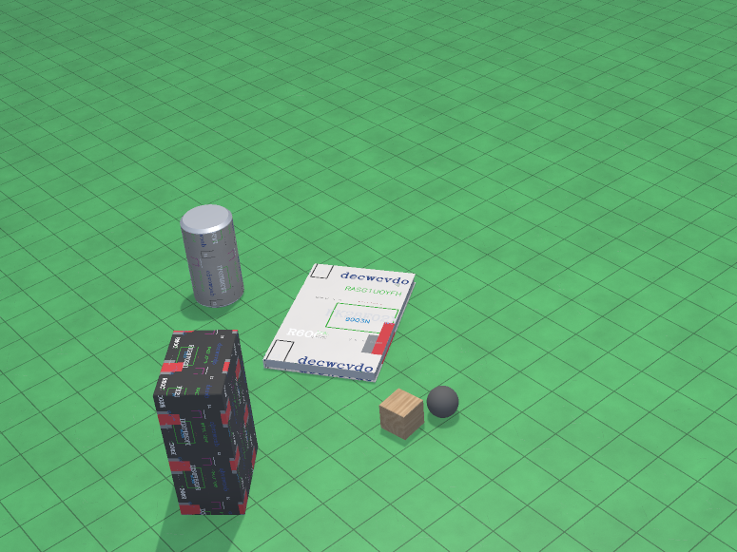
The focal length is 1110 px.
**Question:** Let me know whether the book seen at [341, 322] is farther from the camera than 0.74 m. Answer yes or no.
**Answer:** yes

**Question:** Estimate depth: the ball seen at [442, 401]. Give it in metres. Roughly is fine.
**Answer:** 1.2 m

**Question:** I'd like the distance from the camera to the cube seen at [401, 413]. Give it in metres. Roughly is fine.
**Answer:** 1.2 m

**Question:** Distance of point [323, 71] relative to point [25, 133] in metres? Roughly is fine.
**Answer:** 0.5 m

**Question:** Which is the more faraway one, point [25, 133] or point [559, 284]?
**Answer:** point [25, 133]

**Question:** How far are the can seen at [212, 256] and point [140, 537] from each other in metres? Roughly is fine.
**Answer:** 0.4 m

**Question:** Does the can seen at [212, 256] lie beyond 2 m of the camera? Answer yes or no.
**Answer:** no

